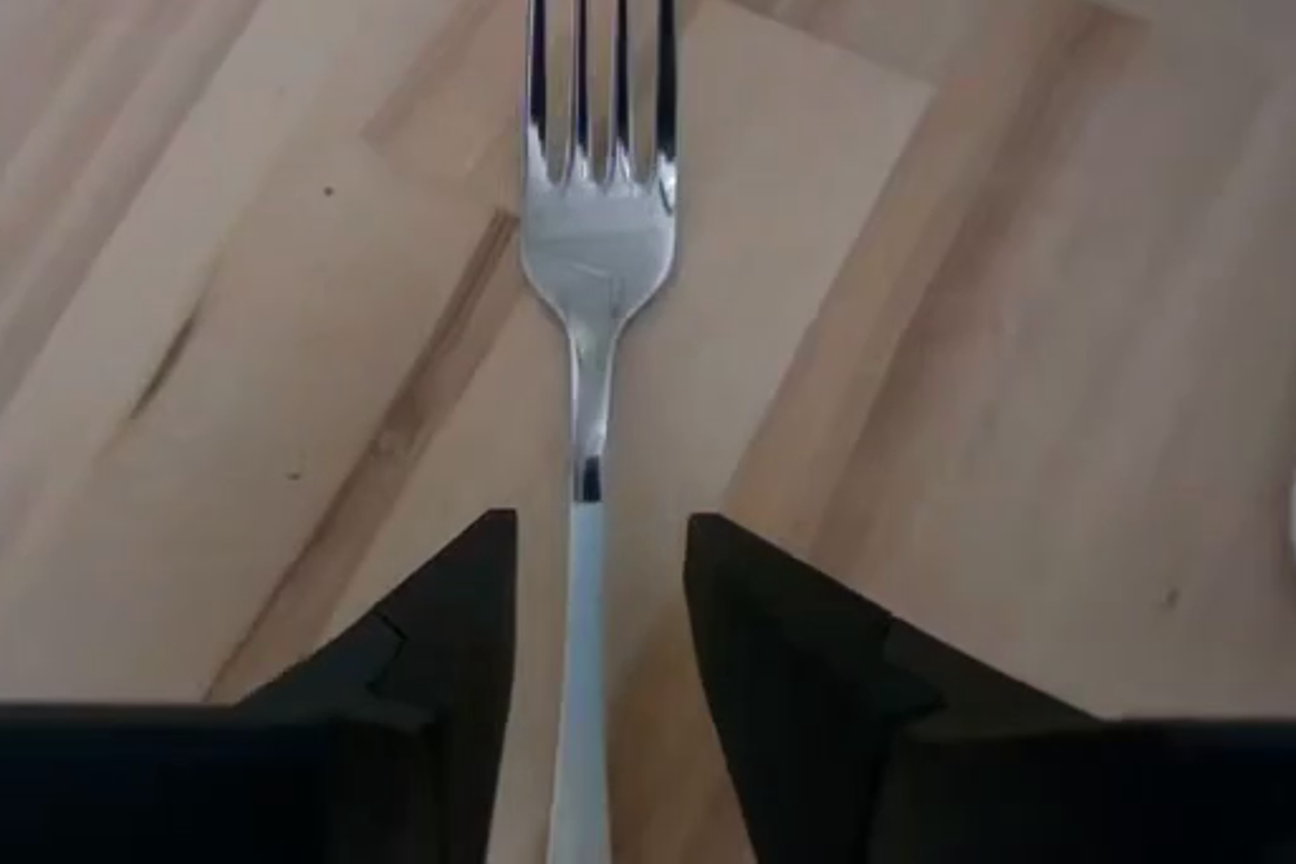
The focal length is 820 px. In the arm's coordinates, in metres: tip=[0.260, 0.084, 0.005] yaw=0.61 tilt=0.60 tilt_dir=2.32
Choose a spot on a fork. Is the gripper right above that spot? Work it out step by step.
Fork: at (600, 216)
Going straight down, the gripper lands at: (617, 566)
Offset right in the picture ≈ -0.001 m
Offset up in the picture ≈ 0.056 m
Picture right, in the arm's axes = (cos(yaw), sin(yaw)) = (cos(0.61), sin(0.61)) = (0.820, 0.573)
Picture up, in the arm's axes = (-sin(yaw), cos(yaw)) = (-0.573, 0.820)
Move = offset right × picture right + offset up × picture up = -0.001 × (0.820, 0.573) + 0.056 × (-0.573, 0.820) = (-0.033, 0.045) m
Goal = tip + move = (0.260, 0.084) + (-0.033, 0.045) = (0.227, 0.129) m
Distance to move = √((-0.033)² + 0.045²) = 0.056 m
Lined up (within 0.02 m)? 0.056 ≥ 0.02, so no
